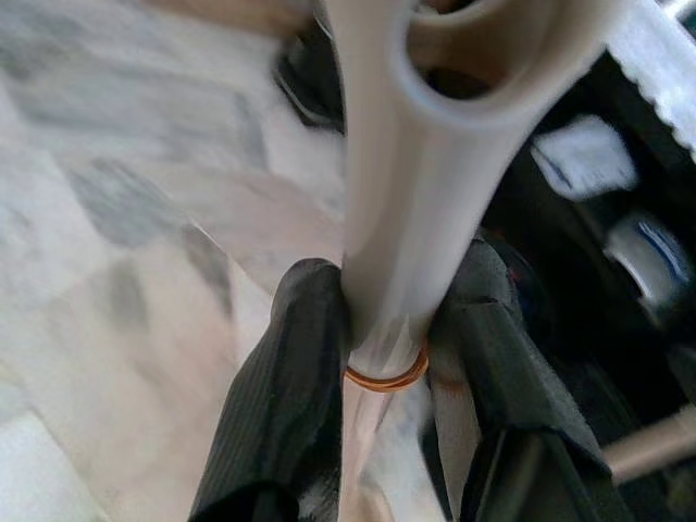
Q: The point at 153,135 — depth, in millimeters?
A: Looks like 944 mm.
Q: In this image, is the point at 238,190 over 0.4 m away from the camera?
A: yes
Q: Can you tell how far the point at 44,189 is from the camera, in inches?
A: About 31.4 in.
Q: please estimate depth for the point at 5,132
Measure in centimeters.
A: It's 80.6 cm away.
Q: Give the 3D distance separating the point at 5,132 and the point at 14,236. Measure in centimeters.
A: Approximately 21.9 cm.
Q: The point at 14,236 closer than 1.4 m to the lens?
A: yes
